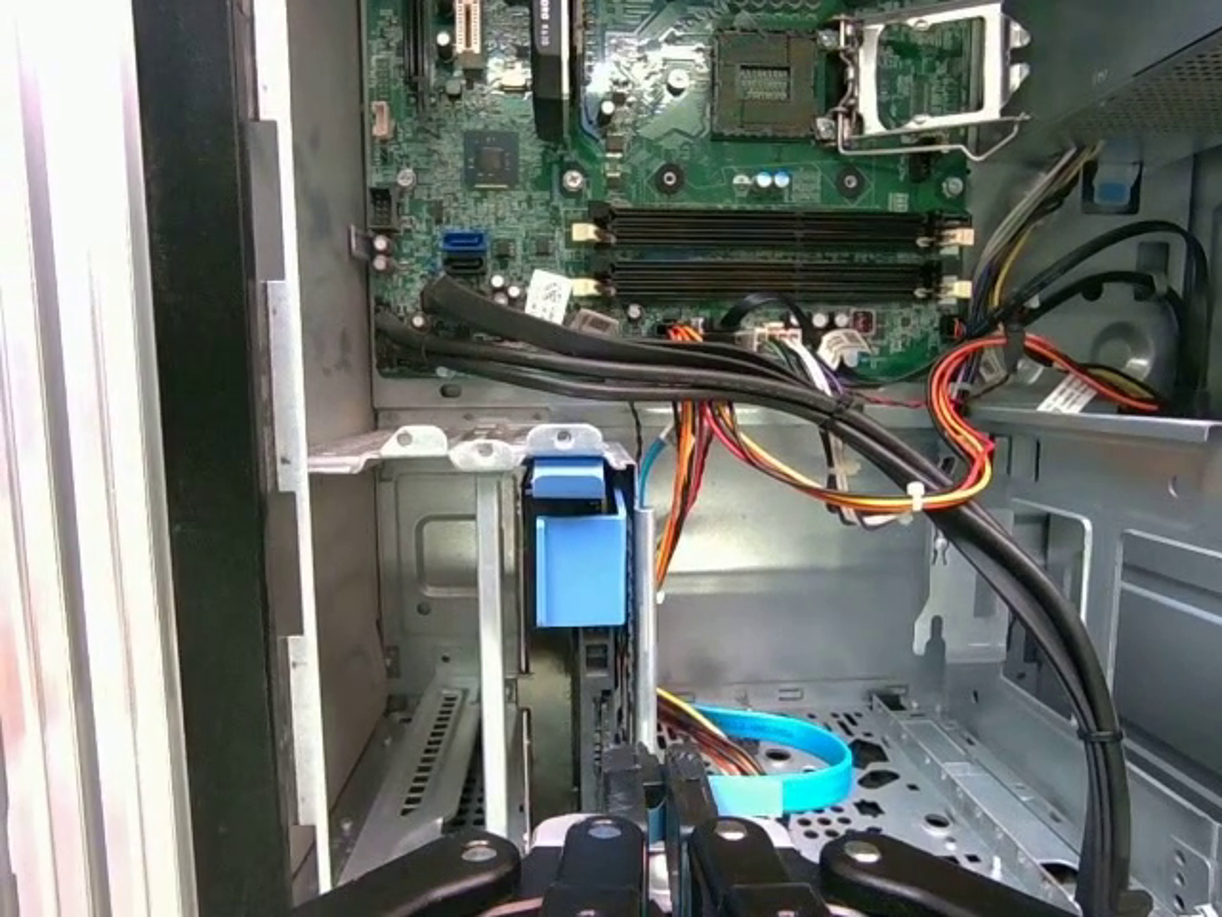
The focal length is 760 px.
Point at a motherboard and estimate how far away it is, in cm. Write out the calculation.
Location: (631, 153)
Opposite edges: (369, 189), (965, 189)
Apparent span = 965 − 369 = 596 px
Actual span ≈ 24.0 cm
Depth = focal length × actual span / apparent span = 760 × 24.0 / 596 = 30.6 cm
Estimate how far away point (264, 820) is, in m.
0.162
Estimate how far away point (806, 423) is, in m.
0.337
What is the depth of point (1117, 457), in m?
0.231
